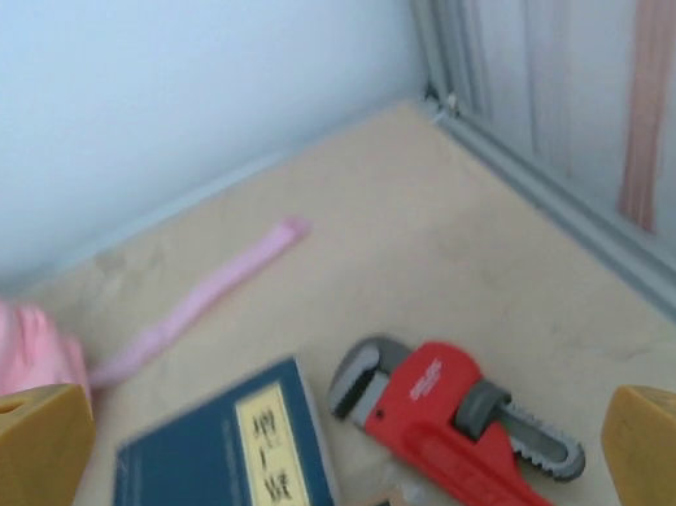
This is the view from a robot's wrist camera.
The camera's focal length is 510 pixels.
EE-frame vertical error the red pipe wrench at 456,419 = Down: 12.9 cm.
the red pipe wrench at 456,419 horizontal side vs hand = Right.
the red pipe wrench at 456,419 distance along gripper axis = 11.6 cm.
